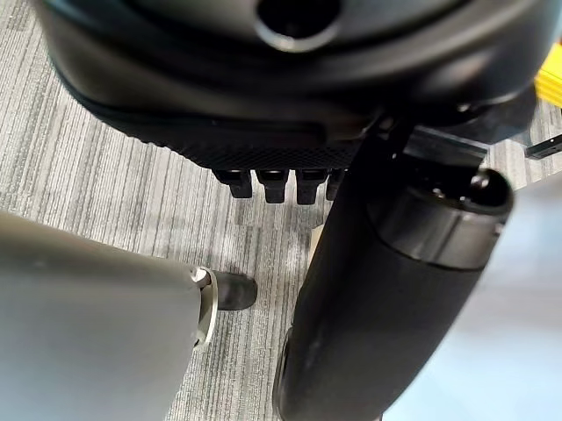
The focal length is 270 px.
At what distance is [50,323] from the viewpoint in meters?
0.083

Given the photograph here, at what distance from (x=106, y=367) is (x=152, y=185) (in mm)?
444

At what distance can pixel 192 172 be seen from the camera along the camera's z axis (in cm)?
50.3

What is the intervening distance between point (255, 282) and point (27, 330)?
1.395 feet

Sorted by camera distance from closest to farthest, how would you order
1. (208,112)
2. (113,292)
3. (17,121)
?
(208,112) → (113,292) → (17,121)

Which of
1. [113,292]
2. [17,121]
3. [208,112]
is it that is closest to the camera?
[208,112]

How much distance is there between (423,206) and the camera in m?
0.053

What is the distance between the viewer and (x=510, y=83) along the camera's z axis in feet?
0.157

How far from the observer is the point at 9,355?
0.074m

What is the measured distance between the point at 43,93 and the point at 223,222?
39.7 cm

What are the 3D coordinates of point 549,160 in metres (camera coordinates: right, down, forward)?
(0.708, -0.178, 0.749)

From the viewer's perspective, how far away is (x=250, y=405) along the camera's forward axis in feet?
1.540

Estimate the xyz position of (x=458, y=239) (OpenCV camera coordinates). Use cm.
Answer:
(3.3, 0.3, 5.5)

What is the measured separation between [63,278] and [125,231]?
441mm

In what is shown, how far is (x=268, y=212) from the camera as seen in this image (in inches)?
20.55

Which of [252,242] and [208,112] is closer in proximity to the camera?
[208,112]

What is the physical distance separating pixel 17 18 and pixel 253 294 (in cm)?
68.4

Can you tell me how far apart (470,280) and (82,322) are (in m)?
0.119

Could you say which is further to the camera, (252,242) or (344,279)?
(252,242)

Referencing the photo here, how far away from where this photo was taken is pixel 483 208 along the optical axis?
55mm

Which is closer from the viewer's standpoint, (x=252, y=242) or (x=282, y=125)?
(x=282, y=125)

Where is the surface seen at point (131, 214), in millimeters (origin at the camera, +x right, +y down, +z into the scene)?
(-289, -16, 473)

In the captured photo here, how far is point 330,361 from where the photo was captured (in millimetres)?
72
